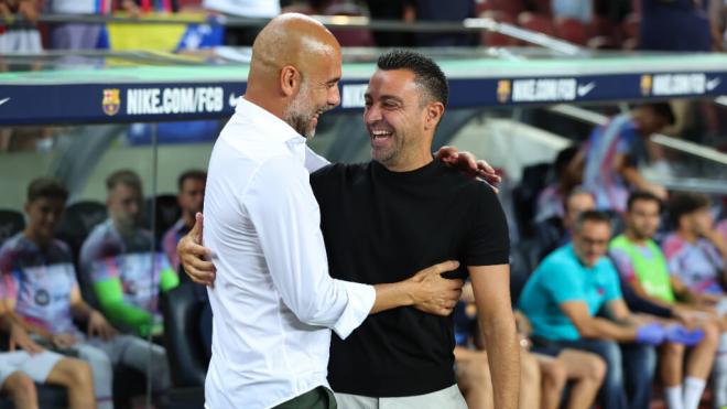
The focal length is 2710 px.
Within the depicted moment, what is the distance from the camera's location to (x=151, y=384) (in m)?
11.2

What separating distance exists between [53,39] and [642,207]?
124 inches

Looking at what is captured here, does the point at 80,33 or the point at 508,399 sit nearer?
the point at 508,399

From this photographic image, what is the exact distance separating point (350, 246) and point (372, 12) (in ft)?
36.1

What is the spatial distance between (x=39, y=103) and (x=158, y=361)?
279cm

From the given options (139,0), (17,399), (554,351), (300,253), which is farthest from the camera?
(139,0)

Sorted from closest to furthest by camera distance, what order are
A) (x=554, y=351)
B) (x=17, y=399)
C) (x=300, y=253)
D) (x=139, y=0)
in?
(x=300, y=253), (x=17, y=399), (x=554, y=351), (x=139, y=0)

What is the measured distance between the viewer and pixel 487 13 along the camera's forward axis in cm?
2261

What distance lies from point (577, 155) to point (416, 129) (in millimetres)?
8232

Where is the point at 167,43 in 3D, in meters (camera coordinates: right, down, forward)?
(-0.99, -0.82, 13.73)

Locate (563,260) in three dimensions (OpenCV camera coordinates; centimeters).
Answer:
(94, 26, 1275)

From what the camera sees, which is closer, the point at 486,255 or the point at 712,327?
the point at 486,255

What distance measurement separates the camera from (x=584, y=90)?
12273 mm

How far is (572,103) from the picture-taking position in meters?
12.3

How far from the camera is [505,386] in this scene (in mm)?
6754

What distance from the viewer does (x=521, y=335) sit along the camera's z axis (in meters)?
12.5

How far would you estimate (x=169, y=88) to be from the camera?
9.53 meters

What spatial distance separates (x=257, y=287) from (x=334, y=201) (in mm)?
735

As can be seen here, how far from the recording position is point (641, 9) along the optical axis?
16.1 metres

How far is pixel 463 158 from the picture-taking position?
7238 millimetres

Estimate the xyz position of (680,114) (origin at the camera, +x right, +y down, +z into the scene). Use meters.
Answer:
(1.80, -0.51, 15.36)

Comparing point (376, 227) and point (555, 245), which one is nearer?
point (376, 227)

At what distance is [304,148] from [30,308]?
166 inches
